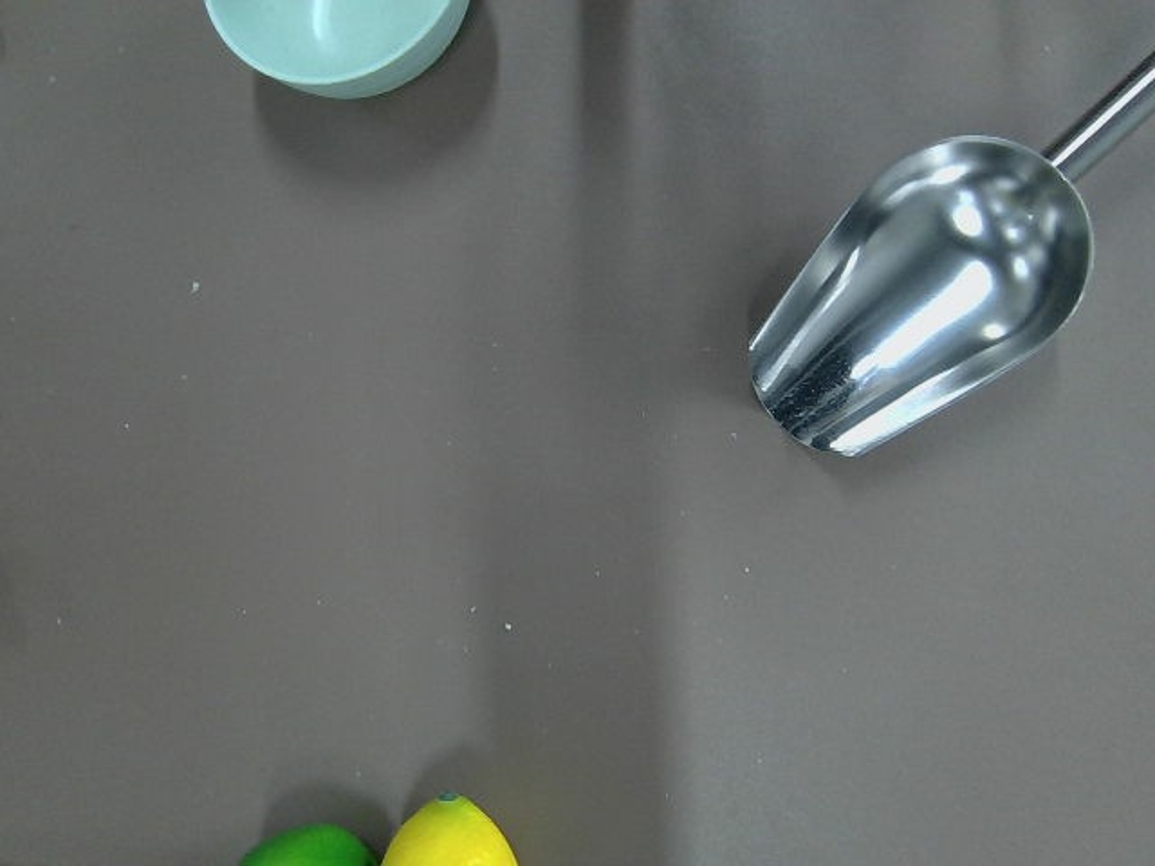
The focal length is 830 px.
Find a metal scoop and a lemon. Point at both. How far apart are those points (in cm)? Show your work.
Metal scoop: pixel (957, 266), depth ≈ 35.7 cm
Lemon: pixel (446, 830), depth ≈ 36.6 cm
Offset across the image ≈ 33.0 cm
Depth offset = 36.6 - 35.7 = 0.9 cm
Total distance = √(offset across the image² + depth offset²) = √(33.0² + 0.9²) = 33.0 cm
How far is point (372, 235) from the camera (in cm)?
43.3
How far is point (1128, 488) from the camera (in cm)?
36.3
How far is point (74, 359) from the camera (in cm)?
46.0
